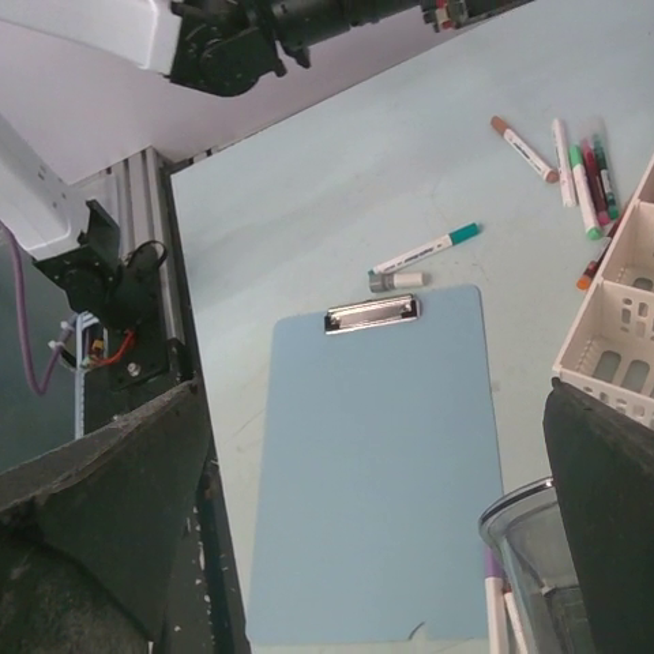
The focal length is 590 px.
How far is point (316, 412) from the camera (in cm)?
56.0
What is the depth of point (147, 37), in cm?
41.5
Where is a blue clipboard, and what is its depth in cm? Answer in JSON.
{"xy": [382, 457], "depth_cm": 51.7}
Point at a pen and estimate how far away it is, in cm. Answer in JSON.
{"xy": [502, 128], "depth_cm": 67.2}
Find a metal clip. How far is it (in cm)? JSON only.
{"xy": [390, 309], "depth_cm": 58.9}
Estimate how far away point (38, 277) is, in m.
0.788
